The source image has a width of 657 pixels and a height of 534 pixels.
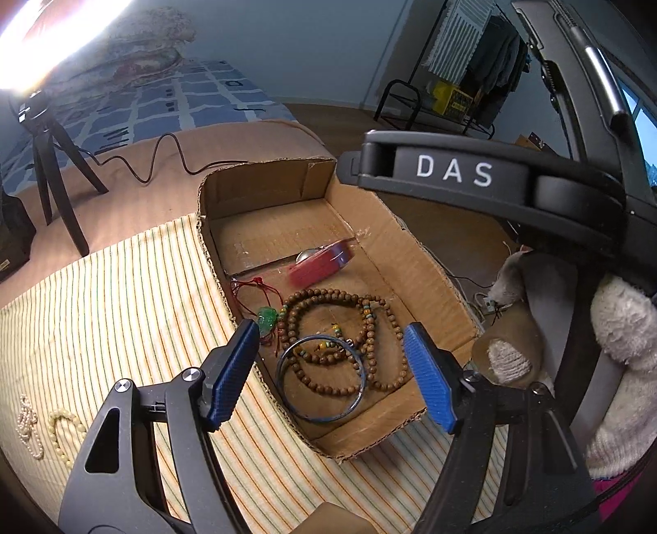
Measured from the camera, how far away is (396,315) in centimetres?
24.3

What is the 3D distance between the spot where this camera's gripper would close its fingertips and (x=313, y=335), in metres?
0.07

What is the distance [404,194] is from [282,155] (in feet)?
1.23

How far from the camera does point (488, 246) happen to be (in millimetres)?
1027

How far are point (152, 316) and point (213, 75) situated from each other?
1.01m

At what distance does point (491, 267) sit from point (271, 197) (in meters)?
1.01

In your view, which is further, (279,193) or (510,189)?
(279,193)

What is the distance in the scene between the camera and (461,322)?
202 millimetres

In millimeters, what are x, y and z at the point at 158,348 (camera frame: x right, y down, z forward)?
(-142, 74, 166)

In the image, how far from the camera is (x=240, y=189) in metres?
0.25

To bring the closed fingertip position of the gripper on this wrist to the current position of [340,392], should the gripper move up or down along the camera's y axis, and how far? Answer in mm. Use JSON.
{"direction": "down", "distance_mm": 71}

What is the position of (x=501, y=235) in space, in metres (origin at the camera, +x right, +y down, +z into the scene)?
(0.940, -0.132, 1.148)

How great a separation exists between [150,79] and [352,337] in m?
1.08

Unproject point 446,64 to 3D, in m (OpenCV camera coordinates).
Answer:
(0.830, -1.378, 1.251)

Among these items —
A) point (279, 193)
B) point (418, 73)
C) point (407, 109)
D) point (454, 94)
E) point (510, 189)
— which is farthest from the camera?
point (407, 109)

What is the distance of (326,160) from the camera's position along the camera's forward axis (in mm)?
284

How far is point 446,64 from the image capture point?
1.25 meters

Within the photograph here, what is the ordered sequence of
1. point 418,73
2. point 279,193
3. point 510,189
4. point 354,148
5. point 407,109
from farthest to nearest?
1. point 407,109
2. point 418,73
3. point 354,148
4. point 279,193
5. point 510,189

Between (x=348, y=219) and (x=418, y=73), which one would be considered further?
(x=418, y=73)

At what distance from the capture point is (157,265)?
210mm

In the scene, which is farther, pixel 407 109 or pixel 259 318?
pixel 407 109

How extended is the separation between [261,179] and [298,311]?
0.15 metres

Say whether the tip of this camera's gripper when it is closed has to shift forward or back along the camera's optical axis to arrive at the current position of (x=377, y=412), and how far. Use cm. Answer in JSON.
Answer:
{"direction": "forward", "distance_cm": 3.9}

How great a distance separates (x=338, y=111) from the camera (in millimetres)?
1594

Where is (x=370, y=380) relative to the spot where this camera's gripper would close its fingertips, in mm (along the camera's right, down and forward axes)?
(34, 66, 60)

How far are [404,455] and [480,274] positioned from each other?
35.28 inches

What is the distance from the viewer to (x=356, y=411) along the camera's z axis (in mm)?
178
